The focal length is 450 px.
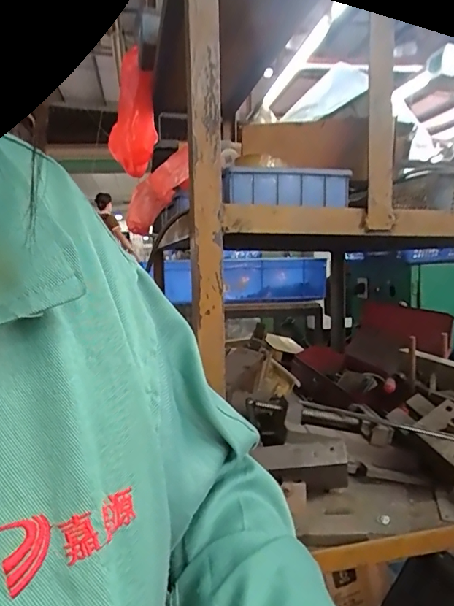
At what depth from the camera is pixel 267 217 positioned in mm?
448

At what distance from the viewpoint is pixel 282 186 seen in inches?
18.45

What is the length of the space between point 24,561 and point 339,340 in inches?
50.32

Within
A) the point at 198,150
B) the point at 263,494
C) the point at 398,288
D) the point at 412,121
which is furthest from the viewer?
the point at 398,288

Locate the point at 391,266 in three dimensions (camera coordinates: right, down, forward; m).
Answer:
(0.416, -0.091, 1.131)

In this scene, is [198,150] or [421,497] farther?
[421,497]

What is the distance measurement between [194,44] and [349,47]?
29.8 cm

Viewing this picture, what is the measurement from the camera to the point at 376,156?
47.7 centimetres

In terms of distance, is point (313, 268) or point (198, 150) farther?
point (313, 268)

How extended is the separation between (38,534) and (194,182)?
1.155 ft

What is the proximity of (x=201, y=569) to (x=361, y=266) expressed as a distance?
3.732 ft

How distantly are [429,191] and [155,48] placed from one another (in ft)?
1.911

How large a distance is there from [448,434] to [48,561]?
0.567m

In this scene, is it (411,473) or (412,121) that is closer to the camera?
(411,473)

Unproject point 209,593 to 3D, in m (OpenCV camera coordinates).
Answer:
(-0.009, 0.147, 0.228)

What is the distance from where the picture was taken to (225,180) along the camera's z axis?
0.454 meters

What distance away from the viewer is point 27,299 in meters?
0.144

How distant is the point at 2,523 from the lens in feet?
0.467

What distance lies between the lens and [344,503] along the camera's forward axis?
59.6 centimetres

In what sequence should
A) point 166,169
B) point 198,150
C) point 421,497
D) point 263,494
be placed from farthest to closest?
point 421,497
point 166,169
point 198,150
point 263,494

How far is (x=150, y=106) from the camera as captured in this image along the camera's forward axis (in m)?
0.942

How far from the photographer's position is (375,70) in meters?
0.465

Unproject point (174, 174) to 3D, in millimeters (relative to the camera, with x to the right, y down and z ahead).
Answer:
(-67, -164, 572)
